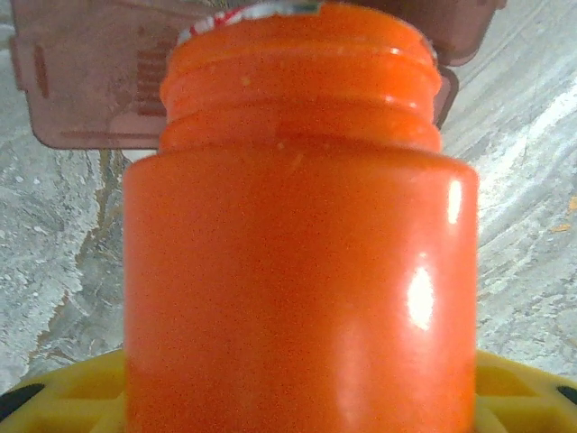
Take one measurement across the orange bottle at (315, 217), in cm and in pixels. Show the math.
Physical size ≈ 5.6 cm
Edges: (125, 217), (475, 217)
Size in the image = 475 − 125 = 350 px
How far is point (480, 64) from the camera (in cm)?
8.4
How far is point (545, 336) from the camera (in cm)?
11.9
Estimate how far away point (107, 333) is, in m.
0.161
